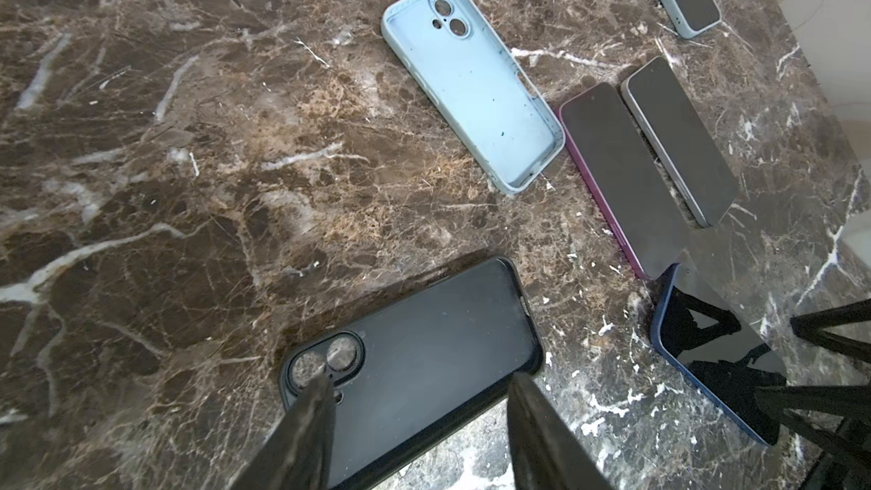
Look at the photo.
Are my finger tips less than 10 cm off from the purple-edged phone at (620, 178)? (yes/no)
Answer: No
Are my finger tips less than 59 cm off from the grey-edged phone at (679, 141)? (yes/no)
Answer: Yes
Are my finger tips less than 20 cm off from the case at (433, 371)? (yes/no)
Answer: Yes
